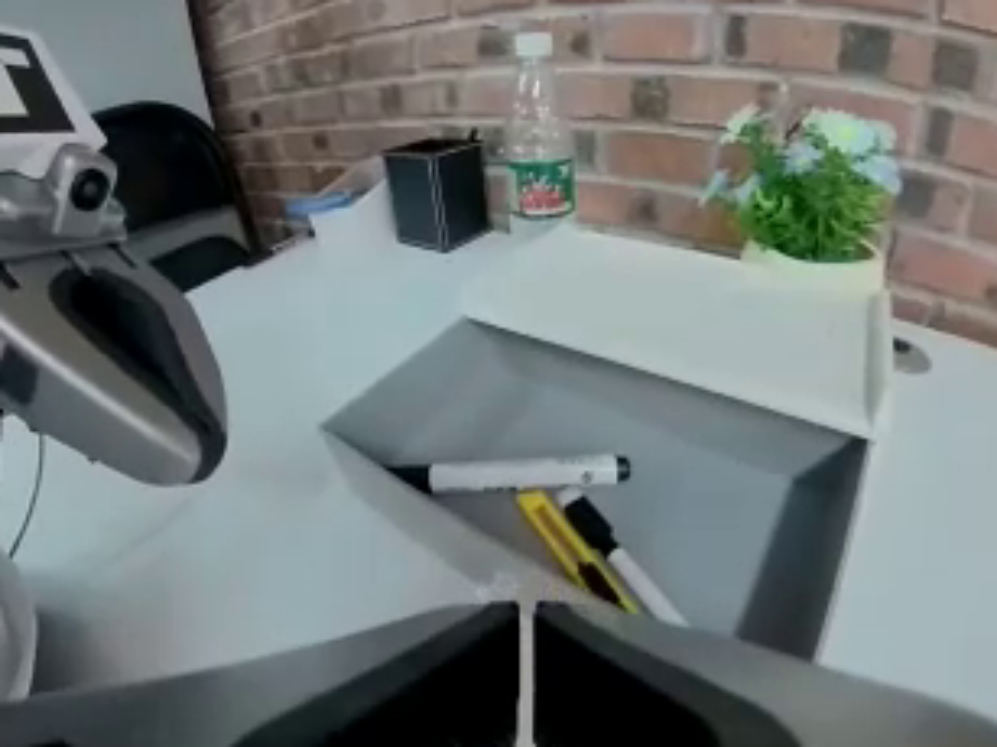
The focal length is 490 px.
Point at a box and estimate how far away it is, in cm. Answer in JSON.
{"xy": [436, 173], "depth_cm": 50.6}
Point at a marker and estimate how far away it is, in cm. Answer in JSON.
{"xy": [566, 469], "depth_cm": 25.7}
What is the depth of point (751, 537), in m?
0.23
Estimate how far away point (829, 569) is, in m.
0.17
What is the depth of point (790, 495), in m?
0.24
